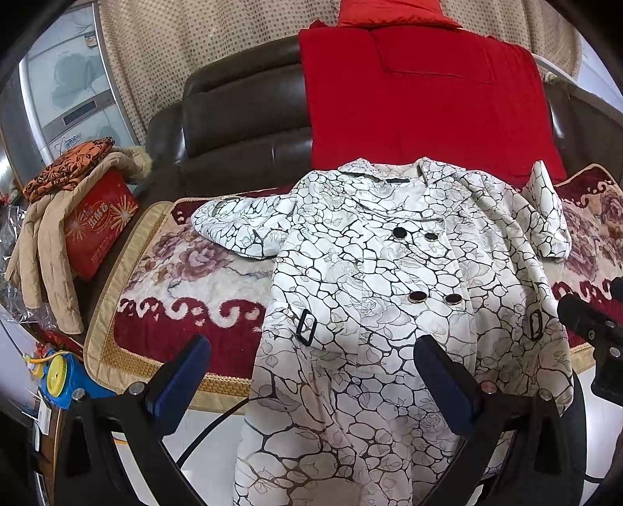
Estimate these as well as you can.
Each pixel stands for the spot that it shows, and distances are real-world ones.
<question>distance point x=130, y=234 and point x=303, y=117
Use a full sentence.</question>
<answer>Measured in 3D, the distance from point x=130, y=234 to point x=303, y=117 is 609 mm.</answer>
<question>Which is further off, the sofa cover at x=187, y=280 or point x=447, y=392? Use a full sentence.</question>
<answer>Of the sofa cover at x=187, y=280 and point x=447, y=392, the more distant from the viewpoint is the sofa cover at x=187, y=280.</answer>
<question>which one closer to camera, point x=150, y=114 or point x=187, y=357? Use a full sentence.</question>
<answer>For point x=150, y=114 versus point x=187, y=357, closer to the camera is point x=187, y=357.</answer>
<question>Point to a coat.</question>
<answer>x=389, y=311</answer>
